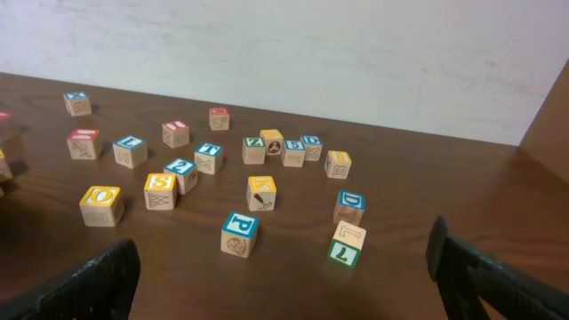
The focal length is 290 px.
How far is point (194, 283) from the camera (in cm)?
25.9
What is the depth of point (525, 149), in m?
0.639
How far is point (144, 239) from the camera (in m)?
0.290
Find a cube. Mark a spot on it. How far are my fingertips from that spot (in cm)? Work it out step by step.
Where the fingertips would meet: at (281, 264), depth ≈ 9.5 cm
Cube: at (242, 223), depth ≈ 28.7 cm
Ahead = object depth - fingertip depth = 28.7 - 9.5 = 19.2 cm
Right of the fingertips ≈ -3.9 cm
Down from the fingertips ≈ 3.0 cm
Distance = √(ahead² + right² + down²) = √(19.2² + (-3.9)² + 3.0²) = 19.8 cm
